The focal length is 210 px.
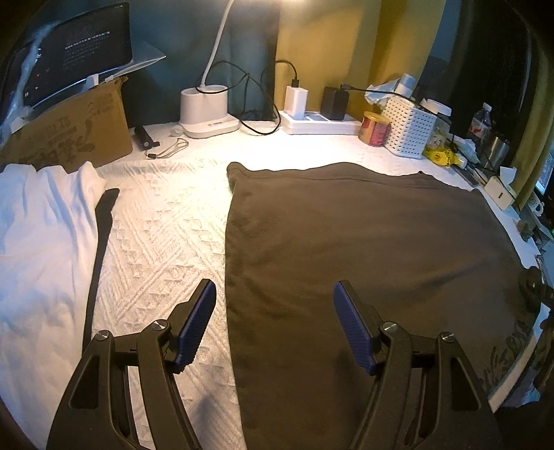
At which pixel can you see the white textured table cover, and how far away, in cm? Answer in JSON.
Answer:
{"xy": [159, 228], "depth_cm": 18.9}

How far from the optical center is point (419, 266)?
19.2cm

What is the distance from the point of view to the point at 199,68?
283 millimetres

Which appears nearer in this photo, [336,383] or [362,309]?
[362,309]

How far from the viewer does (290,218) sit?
200 mm

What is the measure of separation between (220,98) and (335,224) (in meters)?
0.304

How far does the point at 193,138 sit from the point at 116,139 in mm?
133

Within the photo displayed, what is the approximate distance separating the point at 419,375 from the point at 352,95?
49.8 cm

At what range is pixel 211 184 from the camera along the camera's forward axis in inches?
9.50

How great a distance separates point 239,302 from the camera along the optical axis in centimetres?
15.2

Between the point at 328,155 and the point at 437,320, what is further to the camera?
the point at 328,155

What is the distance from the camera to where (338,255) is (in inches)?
7.29

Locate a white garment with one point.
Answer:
[38,242]

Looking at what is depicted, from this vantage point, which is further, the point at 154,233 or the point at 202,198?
the point at 202,198

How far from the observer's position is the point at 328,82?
1.144 ft

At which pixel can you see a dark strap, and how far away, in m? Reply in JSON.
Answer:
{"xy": [100, 235], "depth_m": 0.164}

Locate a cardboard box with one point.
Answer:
(69, 138)

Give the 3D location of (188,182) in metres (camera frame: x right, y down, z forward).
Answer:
(-0.106, -0.058, 0.239)

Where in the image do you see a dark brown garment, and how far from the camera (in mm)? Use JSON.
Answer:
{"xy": [364, 263], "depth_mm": 185}

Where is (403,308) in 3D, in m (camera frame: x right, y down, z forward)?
(0.116, 0.071, 0.159)

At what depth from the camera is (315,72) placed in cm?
32.9

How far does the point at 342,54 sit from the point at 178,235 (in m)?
0.421
